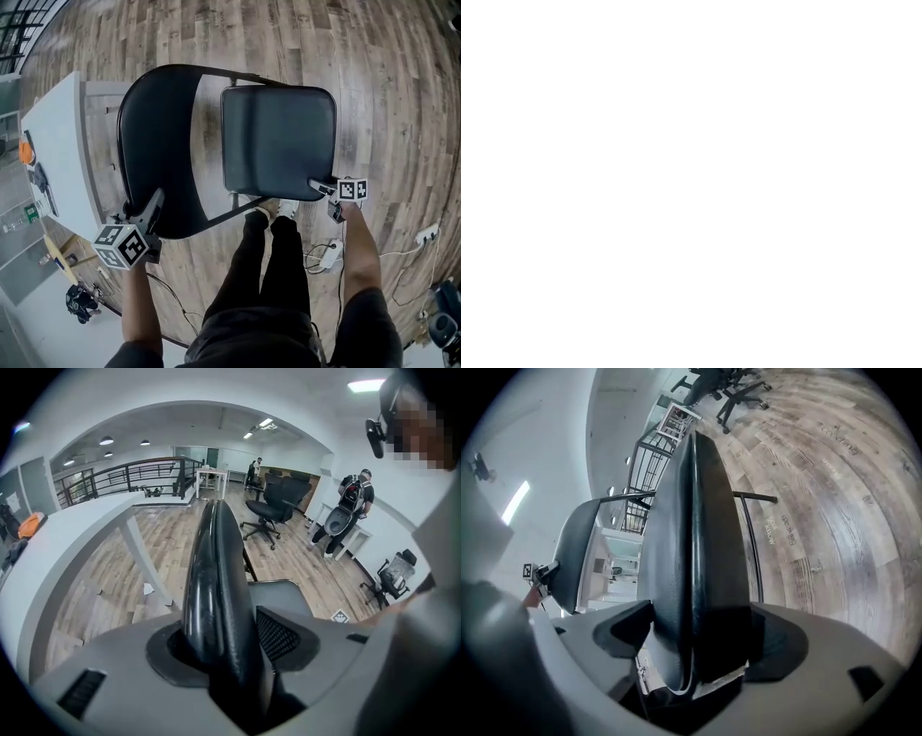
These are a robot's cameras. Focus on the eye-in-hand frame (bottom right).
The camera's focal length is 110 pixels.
range to the spot at (766, 500) = 375 mm
range to the spot at (766, 501) = 393 mm
est. distance the spot at (766, 501) to the spot at (766, 500) = 24 mm
